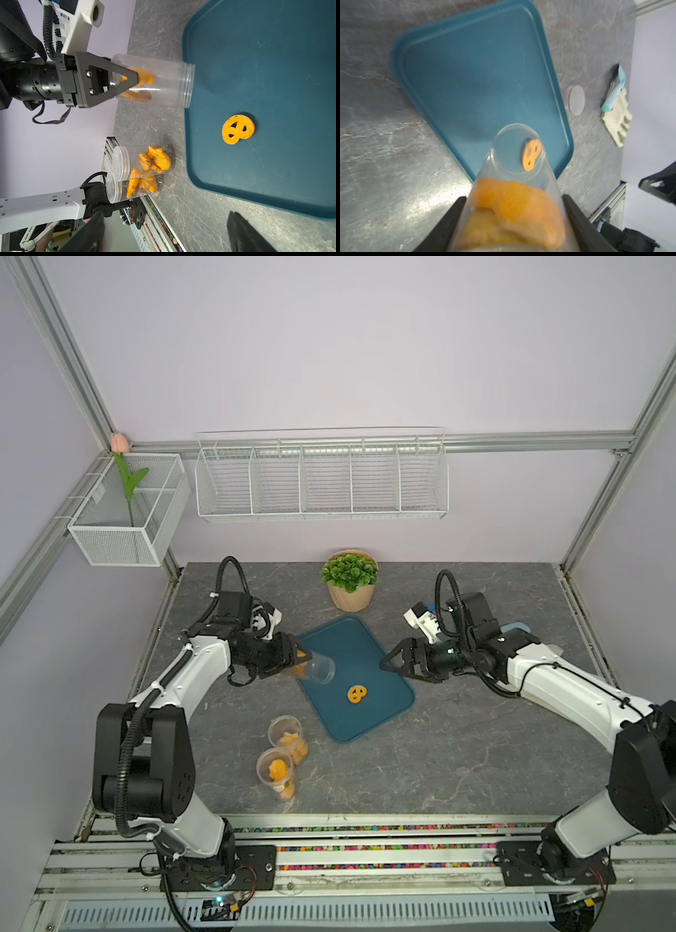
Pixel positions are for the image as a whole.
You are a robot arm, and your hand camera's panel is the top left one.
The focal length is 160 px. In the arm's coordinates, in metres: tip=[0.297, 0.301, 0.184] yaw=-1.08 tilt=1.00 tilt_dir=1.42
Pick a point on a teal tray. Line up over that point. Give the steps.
Teal tray: at (279, 71)
Where the gripper would land: (270, 182)
Gap right in the image ≈ 0.015 m
Gap up in the image ≈ 0.132 m
Image right, in the arm's axes = (cos(yaw), sin(yaw)) = (cos(-1.08), sin(-1.08)) = (0.471, -0.882)
Image up, in the arm's axes = (-sin(yaw), cos(yaw)) = (0.882, 0.471)
Move = gap right × image right + gap up × image up = 0.015 × (0.471, -0.882) + 0.132 × (0.882, 0.471) = (0.123, 0.049) m
New position = tip + move = (0.297, 0.301) + (0.123, 0.049) = (0.420, 0.350) m
Length of the move = √(0.123² + 0.049²) = 0.132 m
Lined up already (within 0.02 m)? 0.132 ≥ 0.02, so no
